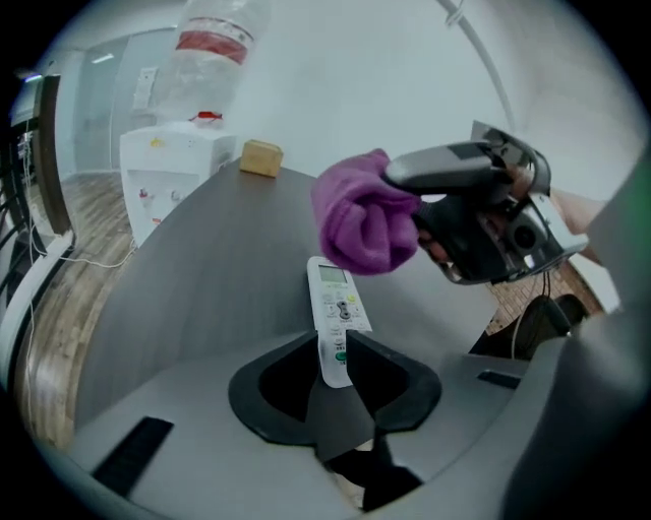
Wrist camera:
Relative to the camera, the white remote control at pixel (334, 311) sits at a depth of 12 cm.
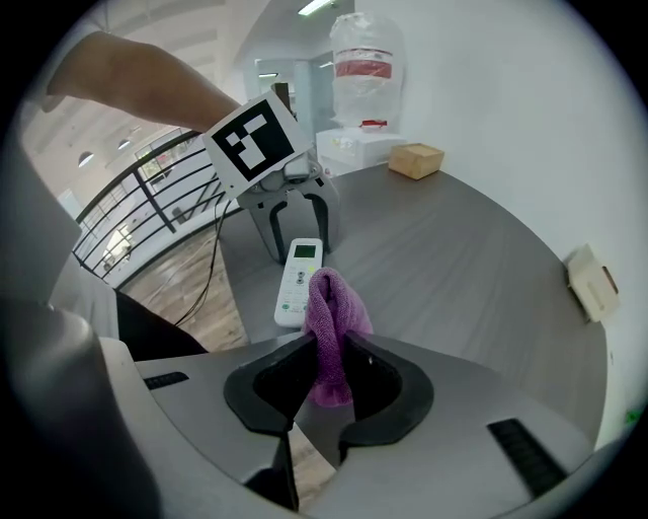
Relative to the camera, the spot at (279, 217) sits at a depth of 31 cm.
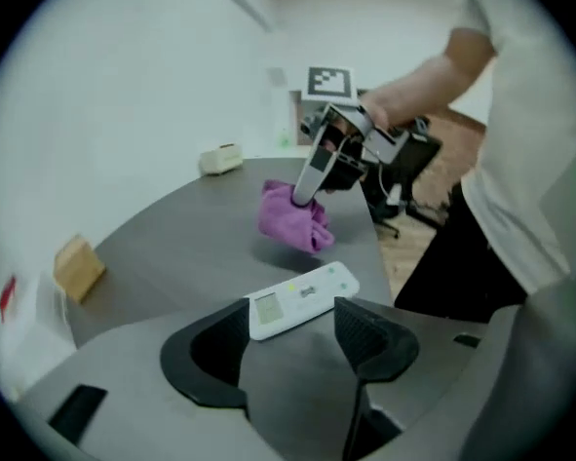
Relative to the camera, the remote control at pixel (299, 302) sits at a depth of 15 cm.
